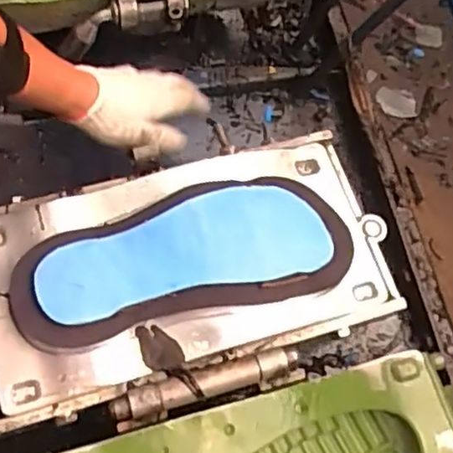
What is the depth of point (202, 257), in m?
0.566
